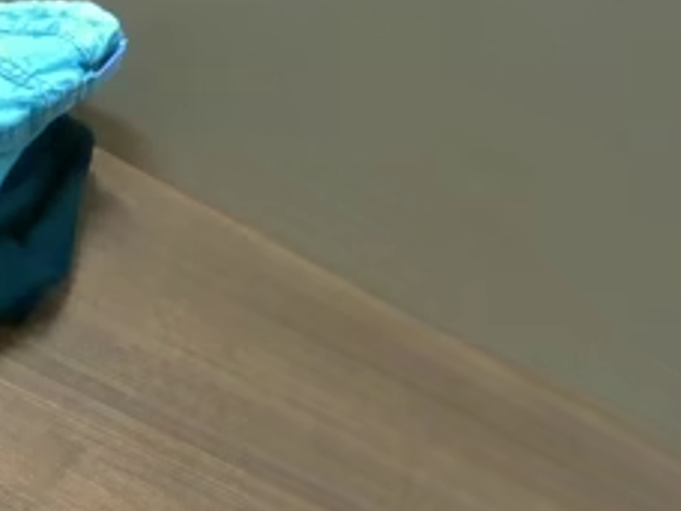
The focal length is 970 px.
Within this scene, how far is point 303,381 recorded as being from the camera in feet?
1.648

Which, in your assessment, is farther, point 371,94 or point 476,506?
point 371,94

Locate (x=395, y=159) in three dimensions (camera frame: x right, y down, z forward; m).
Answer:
(0.032, -0.058, 0.603)

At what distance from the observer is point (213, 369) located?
1.537 ft

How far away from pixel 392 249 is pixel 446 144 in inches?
2.99

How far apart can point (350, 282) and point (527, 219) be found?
118mm

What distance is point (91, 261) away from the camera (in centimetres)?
49.8

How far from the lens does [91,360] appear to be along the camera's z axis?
426mm

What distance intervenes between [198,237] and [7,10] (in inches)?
6.64

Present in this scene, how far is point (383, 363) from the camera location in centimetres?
56.3

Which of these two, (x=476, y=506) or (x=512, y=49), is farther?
(x=512, y=49)

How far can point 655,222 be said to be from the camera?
1.952ft

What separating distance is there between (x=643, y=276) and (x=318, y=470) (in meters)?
0.271

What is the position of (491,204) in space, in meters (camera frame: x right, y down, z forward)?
(0.090, -0.030, 0.606)

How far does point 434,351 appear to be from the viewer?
610 mm

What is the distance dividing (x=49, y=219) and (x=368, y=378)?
0.195m

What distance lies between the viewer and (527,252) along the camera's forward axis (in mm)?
614

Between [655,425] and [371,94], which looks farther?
[655,425]

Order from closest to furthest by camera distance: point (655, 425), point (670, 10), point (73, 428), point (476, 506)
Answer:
1. point (73, 428)
2. point (476, 506)
3. point (670, 10)
4. point (655, 425)

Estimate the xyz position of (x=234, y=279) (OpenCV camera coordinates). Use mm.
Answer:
(-62, 14, 561)

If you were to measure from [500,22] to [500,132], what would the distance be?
0.064 metres

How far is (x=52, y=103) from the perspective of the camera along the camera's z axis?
0.468 m

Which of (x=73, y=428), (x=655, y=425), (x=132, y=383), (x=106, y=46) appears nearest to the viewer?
(x=73, y=428)
